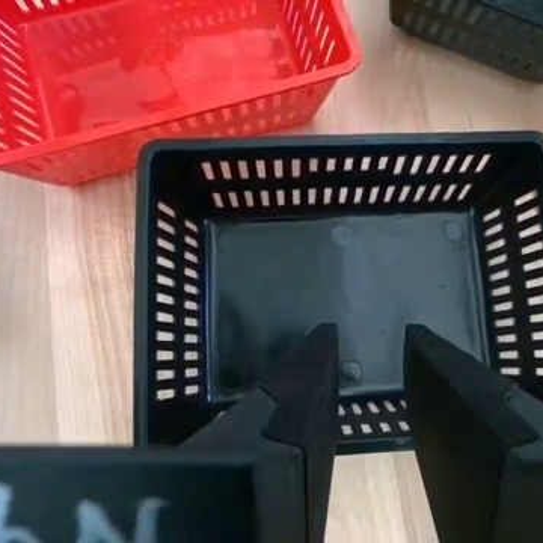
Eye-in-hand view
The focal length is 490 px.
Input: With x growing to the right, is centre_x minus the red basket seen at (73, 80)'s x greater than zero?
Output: yes
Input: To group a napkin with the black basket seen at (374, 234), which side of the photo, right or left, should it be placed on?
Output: right
